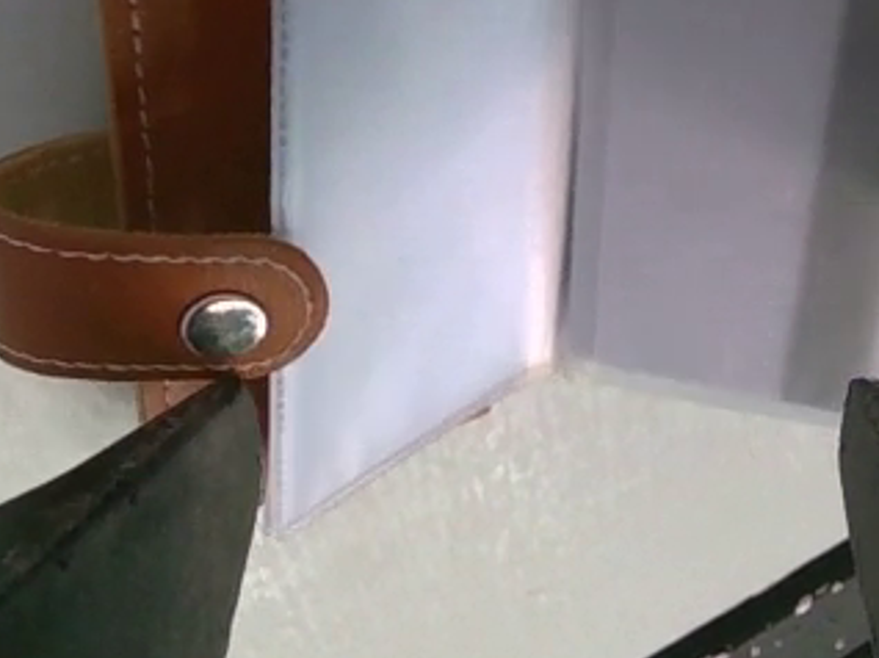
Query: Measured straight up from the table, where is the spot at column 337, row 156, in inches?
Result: 1.0
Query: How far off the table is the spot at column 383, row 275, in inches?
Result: 0.9
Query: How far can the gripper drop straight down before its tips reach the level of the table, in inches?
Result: 1.9
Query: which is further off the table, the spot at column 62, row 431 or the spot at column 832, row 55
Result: spot at column 832, row 55
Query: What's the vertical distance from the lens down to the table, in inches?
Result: 5.6
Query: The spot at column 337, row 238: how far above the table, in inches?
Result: 1.0
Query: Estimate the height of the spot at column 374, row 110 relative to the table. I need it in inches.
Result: 0.9
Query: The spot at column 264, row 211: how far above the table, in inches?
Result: 0.9
